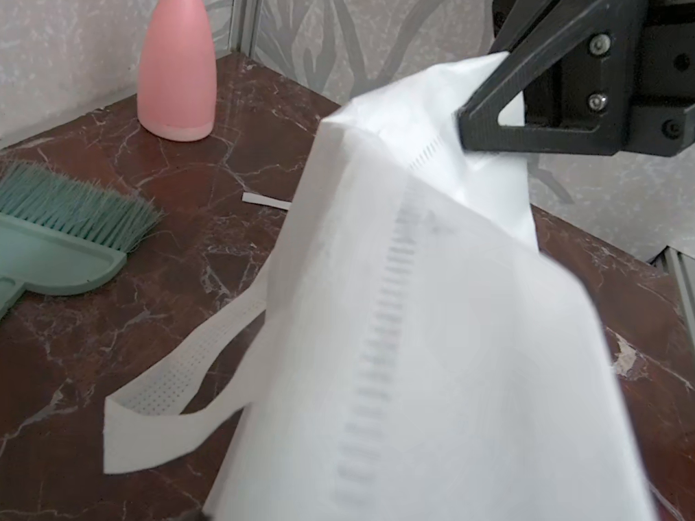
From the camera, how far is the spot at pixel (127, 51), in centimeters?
57.2

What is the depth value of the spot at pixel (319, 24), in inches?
28.7

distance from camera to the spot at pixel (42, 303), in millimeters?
326

